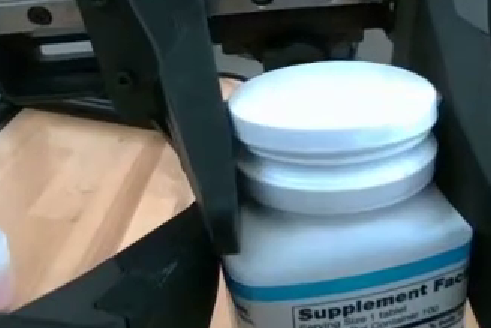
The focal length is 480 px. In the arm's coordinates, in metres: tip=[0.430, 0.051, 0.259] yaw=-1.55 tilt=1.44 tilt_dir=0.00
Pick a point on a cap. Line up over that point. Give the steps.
Cap: at (334, 117)
Spot straight below the gripper: (334, 213)
Gap right in the image ≈ -0.008 m
Gap up in the image ≈ -0.017 m, ignoring height (the point only appears above the landing spot because of the viewpoint)
Image right, in the arm's axes = (cos(yaw), sin(yaw)) = (cos(-1.55), sin(-1.55)) = (0.021, -1.000)
Image up, in the arm's axes = (-sin(yaw), cos(yaw)) = (1.000, 0.021)
Move = gap right × image right + gap up × image up = -0.008 × (0.021, -1.000) + (-0.017) × (1.000, 0.021) = (-0.017, 0.008) m
New position = tip + move = (0.430, 0.051) + (-0.017, 0.008) = (0.413, 0.059) m
Length of the move = √((-0.017)² + 0.008²) = 0.019 m
Lined up before moving (within 0.02 m)? 0.019 < 0.02, so yes
